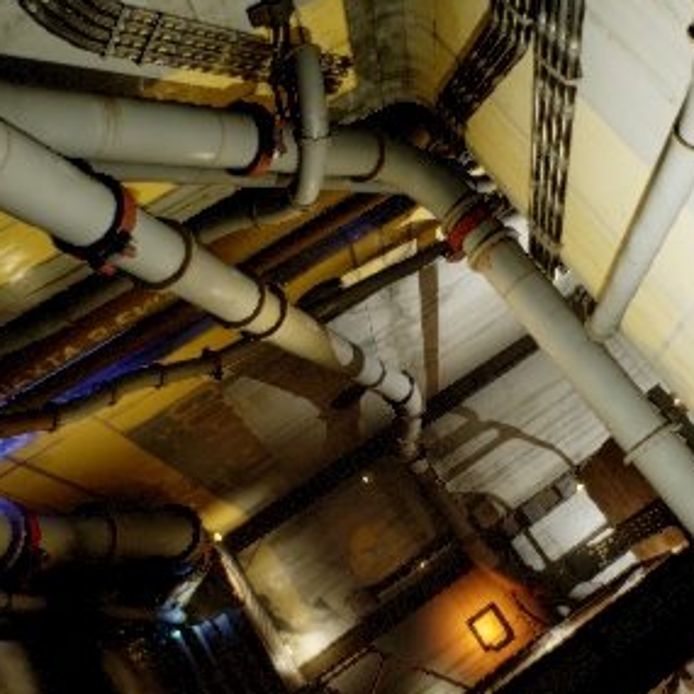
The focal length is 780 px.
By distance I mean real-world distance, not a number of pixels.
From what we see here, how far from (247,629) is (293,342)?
29.3 ft

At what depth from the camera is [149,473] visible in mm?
13226

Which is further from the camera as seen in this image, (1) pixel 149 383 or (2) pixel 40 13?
(1) pixel 149 383

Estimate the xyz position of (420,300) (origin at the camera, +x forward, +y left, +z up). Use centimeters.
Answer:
(1370, -135, 83)

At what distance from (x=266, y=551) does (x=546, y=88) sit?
49.8ft

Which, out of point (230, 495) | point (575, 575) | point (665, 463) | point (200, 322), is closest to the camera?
point (665, 463)

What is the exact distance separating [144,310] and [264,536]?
11.4 meters

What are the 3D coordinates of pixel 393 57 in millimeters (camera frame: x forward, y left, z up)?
(7779, -498, 2939)

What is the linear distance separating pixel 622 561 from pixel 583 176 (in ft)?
45.7

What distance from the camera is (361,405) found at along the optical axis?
16713 millimetres

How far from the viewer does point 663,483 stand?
22.9ft

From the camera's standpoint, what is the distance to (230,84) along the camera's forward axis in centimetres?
695

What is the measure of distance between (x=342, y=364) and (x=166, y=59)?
511 centimetres

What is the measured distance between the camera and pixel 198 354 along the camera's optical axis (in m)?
10.8

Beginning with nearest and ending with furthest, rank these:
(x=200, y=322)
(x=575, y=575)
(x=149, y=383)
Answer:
(x=149, y=383) < (x=200, y=322) < (x=575, y=575)

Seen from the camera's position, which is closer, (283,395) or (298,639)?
(283,395)

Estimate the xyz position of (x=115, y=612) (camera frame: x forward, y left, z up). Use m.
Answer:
(12.42, 3.46, -4.03)

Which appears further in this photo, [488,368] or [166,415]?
[488,368]

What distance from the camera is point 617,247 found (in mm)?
6366

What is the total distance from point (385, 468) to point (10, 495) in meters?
9.84

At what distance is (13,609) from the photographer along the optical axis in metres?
9.63

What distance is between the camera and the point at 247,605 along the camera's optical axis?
16.7 metres

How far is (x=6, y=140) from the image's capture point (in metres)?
4.78
